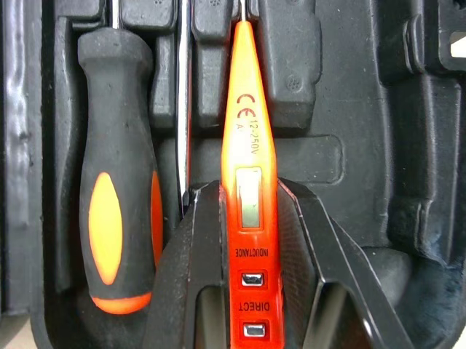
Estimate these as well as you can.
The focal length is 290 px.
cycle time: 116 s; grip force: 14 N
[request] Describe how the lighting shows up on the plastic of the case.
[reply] Bright light leaves shiny glare and reflections on the plastic, especially toward the right side.
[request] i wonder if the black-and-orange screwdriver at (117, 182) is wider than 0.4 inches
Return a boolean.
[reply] true
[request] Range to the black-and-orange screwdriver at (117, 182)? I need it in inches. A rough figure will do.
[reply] 3 inches
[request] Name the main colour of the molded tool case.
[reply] The molded tool case is black.
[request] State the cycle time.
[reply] The cycle time is 116 s.
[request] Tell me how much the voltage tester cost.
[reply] Can't tell from the photo.
